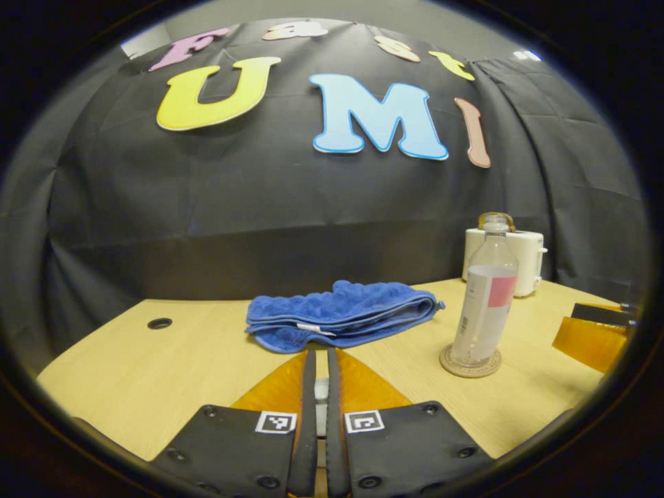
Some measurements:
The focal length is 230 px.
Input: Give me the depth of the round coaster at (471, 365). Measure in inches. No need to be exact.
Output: 8 in
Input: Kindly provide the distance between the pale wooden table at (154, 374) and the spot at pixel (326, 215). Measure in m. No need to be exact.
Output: 0.47 m
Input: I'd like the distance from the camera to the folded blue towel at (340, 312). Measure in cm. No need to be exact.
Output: 36 cm
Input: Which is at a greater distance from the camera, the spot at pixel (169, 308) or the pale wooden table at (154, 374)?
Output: the spot at pixel (169, 308)
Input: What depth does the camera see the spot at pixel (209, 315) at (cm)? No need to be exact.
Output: 41 cm
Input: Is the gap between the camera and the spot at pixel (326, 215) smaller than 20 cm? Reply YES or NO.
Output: NO
